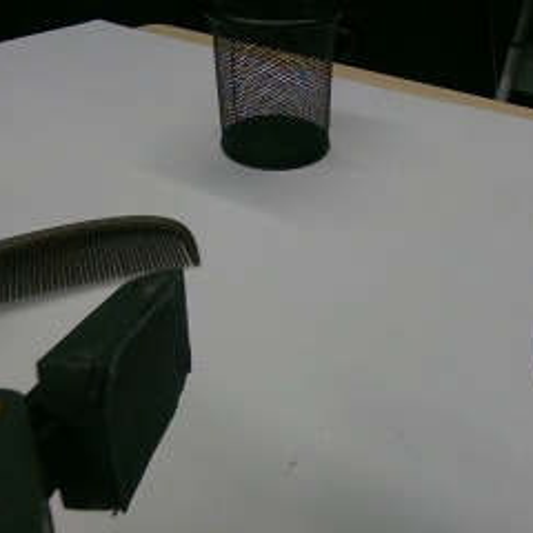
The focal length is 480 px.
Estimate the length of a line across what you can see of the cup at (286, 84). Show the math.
Physical span ≈ 7.4 cm
Edges: (218, 84), (329, 84)
Apparent span = 329 − 218 = 111 px
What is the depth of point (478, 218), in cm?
31.0
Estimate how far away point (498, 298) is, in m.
0.255
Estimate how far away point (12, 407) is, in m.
0.060
